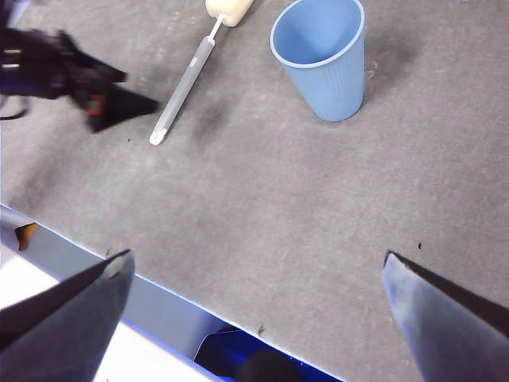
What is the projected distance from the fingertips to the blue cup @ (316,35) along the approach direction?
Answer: about 26.8 cm
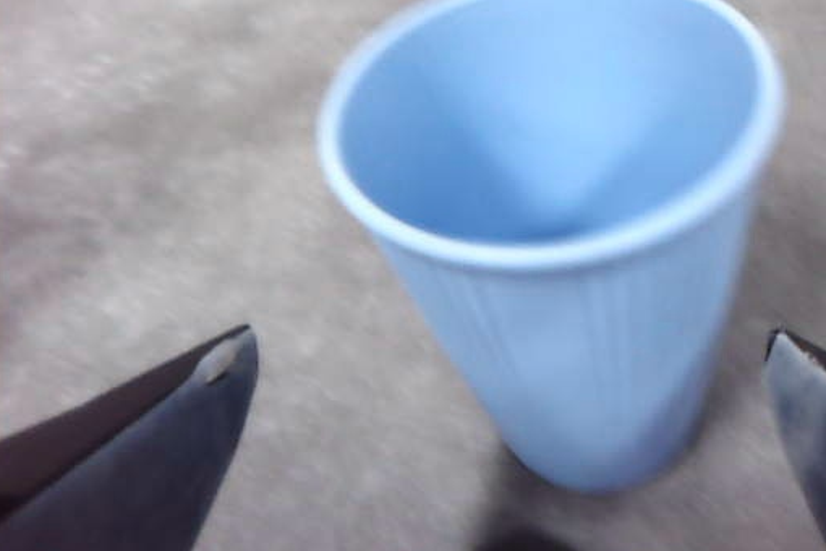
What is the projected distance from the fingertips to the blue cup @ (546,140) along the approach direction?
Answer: about 5.9 cm
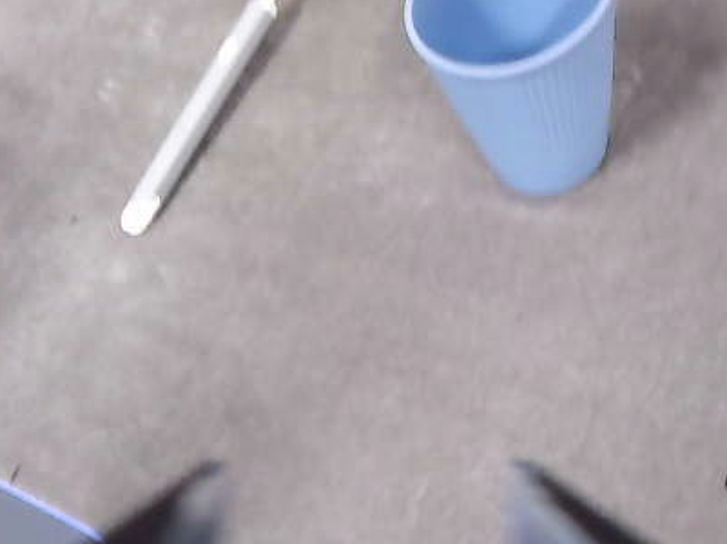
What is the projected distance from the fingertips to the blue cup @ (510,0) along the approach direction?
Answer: about 26.9 cm
